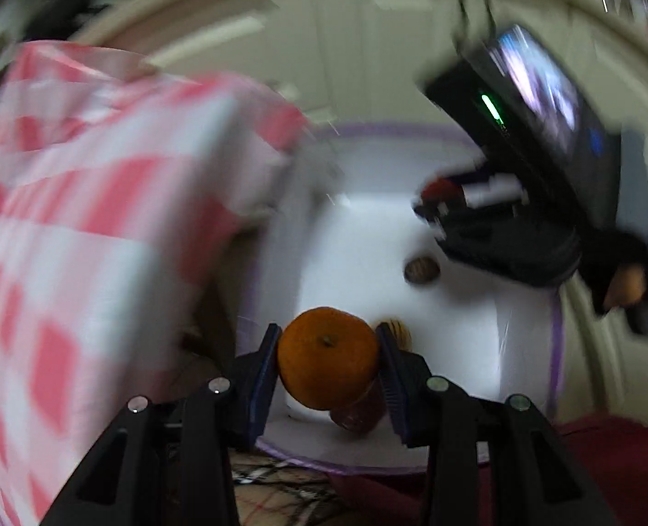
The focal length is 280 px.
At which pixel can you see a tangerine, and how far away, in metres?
(327, 357), 0.094 metres

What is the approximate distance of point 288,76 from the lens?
42.9cm

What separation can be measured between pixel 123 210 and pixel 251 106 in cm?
10.9

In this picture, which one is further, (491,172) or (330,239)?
(330,239)

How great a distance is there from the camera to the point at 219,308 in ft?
0.845

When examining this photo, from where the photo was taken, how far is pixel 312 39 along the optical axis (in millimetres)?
368

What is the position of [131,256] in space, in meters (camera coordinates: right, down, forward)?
(-0.091, -0.003, 0.111)

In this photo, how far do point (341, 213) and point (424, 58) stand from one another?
37.7 centimetres

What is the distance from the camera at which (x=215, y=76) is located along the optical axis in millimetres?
179

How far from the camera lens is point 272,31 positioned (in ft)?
1.116

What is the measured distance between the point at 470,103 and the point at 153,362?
184 millimetres

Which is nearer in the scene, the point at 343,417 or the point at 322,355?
the point at 322,355

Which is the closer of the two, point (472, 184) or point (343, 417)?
point (472, 184)

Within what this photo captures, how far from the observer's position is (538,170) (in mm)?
76

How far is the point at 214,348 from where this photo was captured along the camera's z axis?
26.4 cm

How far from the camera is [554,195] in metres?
0.077

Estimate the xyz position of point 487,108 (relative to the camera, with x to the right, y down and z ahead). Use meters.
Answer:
(0.056, -0.053, 0.074)

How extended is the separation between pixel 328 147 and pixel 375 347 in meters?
0.268
